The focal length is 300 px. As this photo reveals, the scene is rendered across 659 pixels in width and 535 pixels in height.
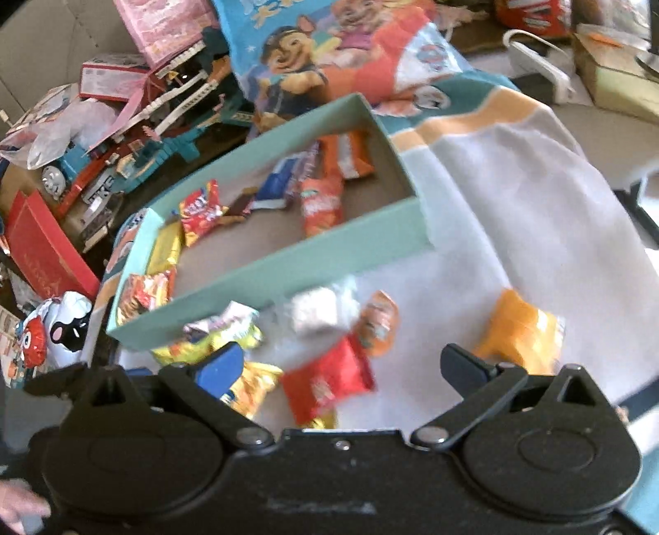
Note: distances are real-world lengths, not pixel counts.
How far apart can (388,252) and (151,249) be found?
377 mm

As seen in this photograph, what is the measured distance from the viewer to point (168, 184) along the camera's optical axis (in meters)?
0.594

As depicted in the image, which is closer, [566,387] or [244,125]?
[566,387]

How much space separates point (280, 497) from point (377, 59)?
1.575ft

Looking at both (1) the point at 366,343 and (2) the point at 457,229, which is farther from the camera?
(2) the point at 457,229

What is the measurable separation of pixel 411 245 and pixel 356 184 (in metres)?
0.117

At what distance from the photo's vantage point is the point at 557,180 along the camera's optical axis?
23.4 cm

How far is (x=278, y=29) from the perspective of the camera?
429 mm

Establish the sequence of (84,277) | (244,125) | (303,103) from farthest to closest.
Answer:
(84,277) > (244,125) > (303,103)

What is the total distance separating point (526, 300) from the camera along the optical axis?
7.73 inches

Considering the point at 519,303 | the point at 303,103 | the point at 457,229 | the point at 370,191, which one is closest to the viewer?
the point at 519,303

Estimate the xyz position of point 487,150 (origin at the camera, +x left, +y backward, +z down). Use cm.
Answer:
(-15.9, -28.8, -13.2)

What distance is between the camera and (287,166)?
1.265 feet

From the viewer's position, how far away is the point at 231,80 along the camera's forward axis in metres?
0.575

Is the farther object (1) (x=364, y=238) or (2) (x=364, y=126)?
(2) (x=364, y=126)

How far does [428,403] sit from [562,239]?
0.568ft

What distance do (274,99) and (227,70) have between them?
0.267m

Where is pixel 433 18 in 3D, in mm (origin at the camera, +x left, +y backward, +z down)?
(-143, -336, -392)

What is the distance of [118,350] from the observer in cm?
36.1

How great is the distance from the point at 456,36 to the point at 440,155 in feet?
1.470

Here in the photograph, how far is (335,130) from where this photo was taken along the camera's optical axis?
1.291ft

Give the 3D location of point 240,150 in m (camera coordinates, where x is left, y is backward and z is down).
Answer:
(0.143, -0.397, -0.173)

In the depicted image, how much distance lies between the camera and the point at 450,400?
183 mm
